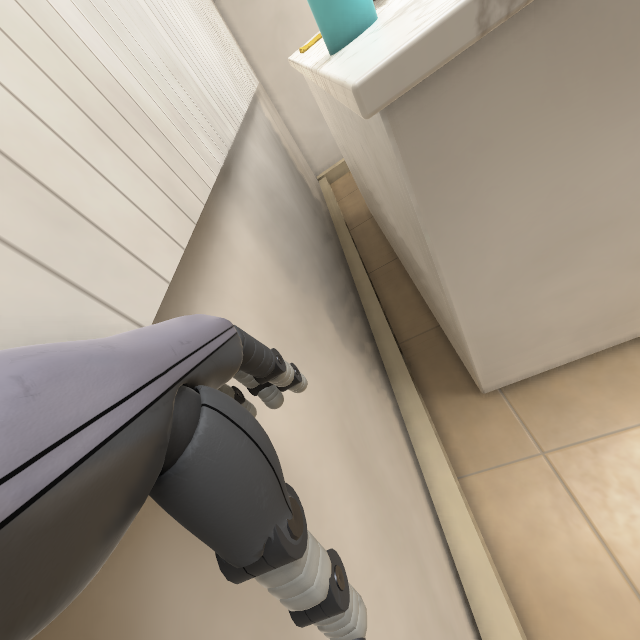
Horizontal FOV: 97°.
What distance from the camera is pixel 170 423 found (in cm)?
6.3

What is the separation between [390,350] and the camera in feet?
3.427

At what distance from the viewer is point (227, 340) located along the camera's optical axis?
4.21 inches

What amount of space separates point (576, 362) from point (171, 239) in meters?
1.027

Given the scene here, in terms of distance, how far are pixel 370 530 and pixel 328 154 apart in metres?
2.673

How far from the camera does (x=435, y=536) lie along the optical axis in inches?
24.62

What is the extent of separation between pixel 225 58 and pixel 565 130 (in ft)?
3.455

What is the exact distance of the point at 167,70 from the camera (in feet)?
1.354

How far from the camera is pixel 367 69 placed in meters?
0.268

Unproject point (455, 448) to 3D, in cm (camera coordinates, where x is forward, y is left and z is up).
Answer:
(82.4, -39.4, -37.4)

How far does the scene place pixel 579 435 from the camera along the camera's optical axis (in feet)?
2.303

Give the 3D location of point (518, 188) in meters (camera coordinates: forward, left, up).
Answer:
(0.429, -0.300, 0.199)

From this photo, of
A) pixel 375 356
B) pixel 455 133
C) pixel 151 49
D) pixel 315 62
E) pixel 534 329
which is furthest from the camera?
pixel 375 356

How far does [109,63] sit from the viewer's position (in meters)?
0.280

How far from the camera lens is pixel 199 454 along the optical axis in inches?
2.60

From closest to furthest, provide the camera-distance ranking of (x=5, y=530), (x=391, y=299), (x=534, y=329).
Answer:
(x=5, y=530), (x=534, y=329), (x=391, y=299)

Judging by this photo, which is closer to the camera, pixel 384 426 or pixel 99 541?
pixel 99 541

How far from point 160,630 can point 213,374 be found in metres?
0.148

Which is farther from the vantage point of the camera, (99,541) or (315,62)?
(315,62)

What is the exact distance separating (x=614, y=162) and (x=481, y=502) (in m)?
0.763

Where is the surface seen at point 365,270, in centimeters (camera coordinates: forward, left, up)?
(141.2, -22.7, 24.7)

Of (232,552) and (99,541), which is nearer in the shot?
(99,541)

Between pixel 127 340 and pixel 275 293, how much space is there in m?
0.397
